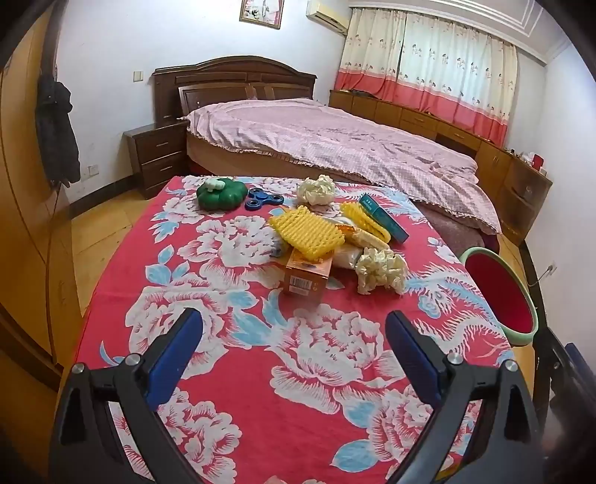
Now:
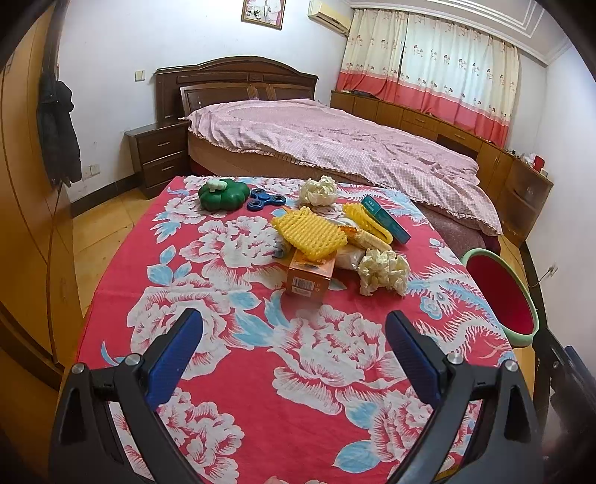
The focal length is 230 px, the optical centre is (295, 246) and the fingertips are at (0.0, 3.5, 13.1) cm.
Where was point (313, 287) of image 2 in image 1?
[311, 286]
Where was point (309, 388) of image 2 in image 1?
[306, 387]
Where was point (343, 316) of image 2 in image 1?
[340, 315]
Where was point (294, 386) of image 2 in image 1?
[291, 385]
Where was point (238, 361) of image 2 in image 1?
[236, 360]
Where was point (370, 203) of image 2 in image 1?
[368, 202]
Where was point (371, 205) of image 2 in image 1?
[369, 204]
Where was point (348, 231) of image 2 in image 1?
[345, 230]
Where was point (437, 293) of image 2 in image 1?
[436, 291]
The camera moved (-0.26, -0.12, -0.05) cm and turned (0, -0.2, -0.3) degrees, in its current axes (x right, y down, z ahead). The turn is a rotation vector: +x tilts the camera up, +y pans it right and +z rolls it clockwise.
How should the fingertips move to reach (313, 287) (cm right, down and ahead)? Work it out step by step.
Same point in image 1: (311, 286)
Lens distortion: small
With the camera's turn undone = (311, 286) rotated by (0, 0.2, 0.3) degrees = (312, 286)
Shift in x = 312 − 313 = -1 px, too small to triangulate
Estimated depth ≈ 23.1 cm
Right of the camera = (x − centre x) × depth ÷ focal length = (313 − 295) × 23.1 ÷ 230 = 1.8 cm
Down from the camera = (y − centre y) × depth ÷ focal length = (287 − 246) × 23.1 ÷ 230 = 4.1 cm
From the fingertips = (right, down, depth) − fingertips = (1.8, 4.1, 23.1) − (0.0, 3.5, 13.1) = (1.8, 0.6, 10.0) cm
Between the fingers? no
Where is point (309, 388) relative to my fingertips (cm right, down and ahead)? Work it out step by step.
Same point in image 1: (306, 387)
Lens distortion: too large to triangulate
Estimated depth ≈ 17.3 cm
Right of the camera ≈ 1.2 cm
Down from the camera ≈ 12.4 cm
From the fingertips = (right, down, depth) − fingertips = (1.2, 12.4, 17.3) − (0.0, 3.5, 13.1) = (1.2, 8.9, 4.2) cm
Between the fingers? no
